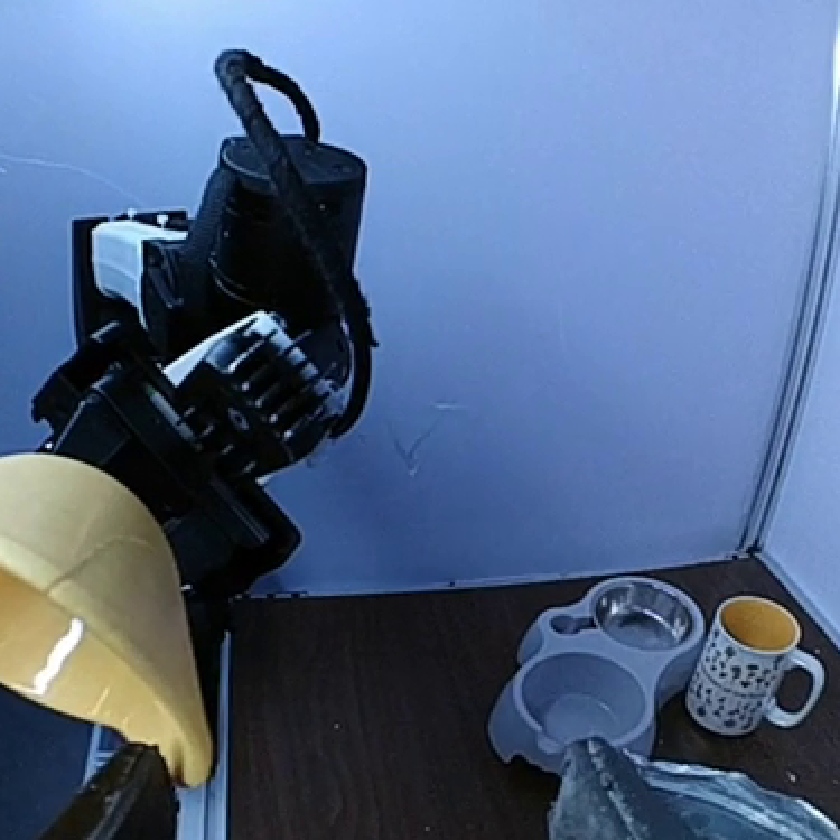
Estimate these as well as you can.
The gripper tips — how far from the yellow scoop near <39, 563>? Answer in a sentence. The yellow scoop near <39, 563> sits 6 cm from the gripper's fingertips.
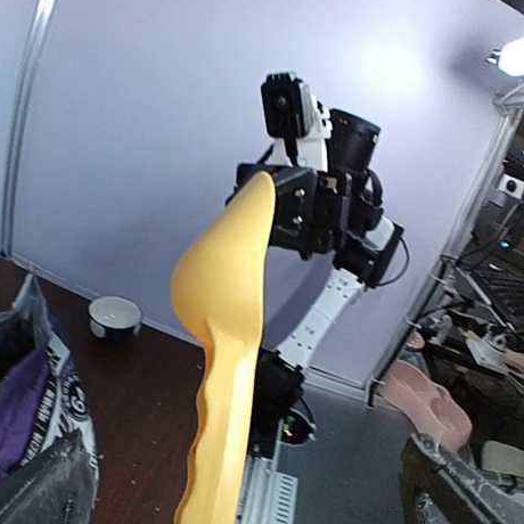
The gripper tips — how far from the yellow scoop near <217, 287>? Answer in a sentence. The yellow scoop near <217, 287> sits 10 cm from the gripper's fingertips.
